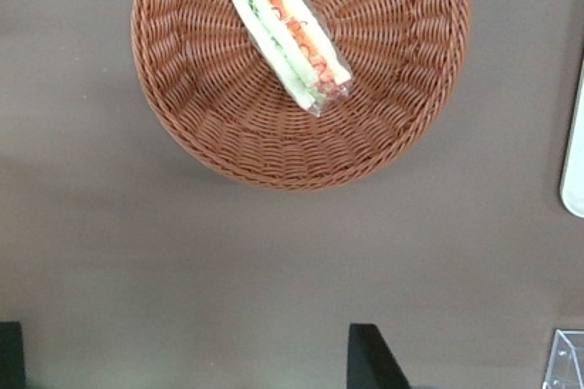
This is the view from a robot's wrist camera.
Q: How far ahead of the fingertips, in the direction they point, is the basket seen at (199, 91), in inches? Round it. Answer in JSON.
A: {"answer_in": 16}
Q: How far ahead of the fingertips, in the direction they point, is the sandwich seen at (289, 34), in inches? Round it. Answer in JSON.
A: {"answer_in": 12}
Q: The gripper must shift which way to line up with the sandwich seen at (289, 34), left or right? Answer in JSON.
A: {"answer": "right"}
